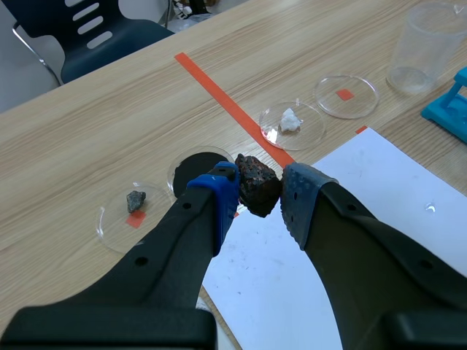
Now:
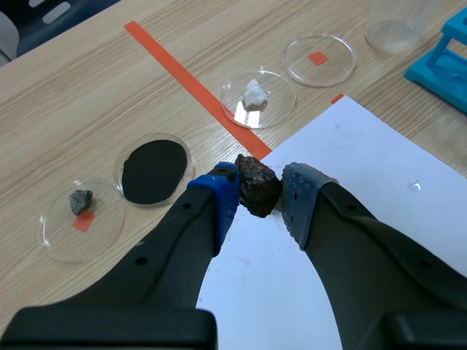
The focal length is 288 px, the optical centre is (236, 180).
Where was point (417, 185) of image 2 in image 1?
[432, 208]
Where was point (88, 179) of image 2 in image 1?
[141, 183]
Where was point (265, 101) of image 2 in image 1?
[299, 128]
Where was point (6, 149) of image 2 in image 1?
[68, 152]
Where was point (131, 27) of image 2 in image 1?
[181, 57]
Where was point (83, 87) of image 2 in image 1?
[137, 104]
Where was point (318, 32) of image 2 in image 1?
[345, 72]
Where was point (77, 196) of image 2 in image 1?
[134, 196]
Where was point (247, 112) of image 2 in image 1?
[282, 136]
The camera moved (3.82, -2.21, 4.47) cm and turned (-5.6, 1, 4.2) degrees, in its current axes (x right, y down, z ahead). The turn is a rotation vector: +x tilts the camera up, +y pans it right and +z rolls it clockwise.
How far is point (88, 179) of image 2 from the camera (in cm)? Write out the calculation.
In image 1: (141, 183)
Lens distortion: small
Without the rotation = (141, 183) rotated by (5.6, -1, -4.2) degrees = (135, 162)
Disparity in x = 135 - 88 = 47 px
Pixels from centre = 135 - 236 = -101 px
Depth = (focal length * move right - pixels from centre * move ahead) / disparity = (288 * 3.82 - (-101) * 4.47) / 47 = (1100.16 - (-451.47)) / 47 = 1551.63 / 47 = 33.0 cm
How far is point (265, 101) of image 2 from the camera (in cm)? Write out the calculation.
In image 1: (299, 128)
Lens distortion: small
Without the rotation = (299, 128) rotated by (5.6, -1, -4.2) degrees = (290, 94)
Disparity in x = 290 - 265 = 25 px
Pixels from centre = 290 - 236 = 54 px
Depth = (focal length * move right - pixels from centre * move ahead) / disparity = (288 * 3.82 - 54 * 4.47) / 25 = (1100.16 - 241.38) / 25 = 858.78 / 25 = 34.4 cm
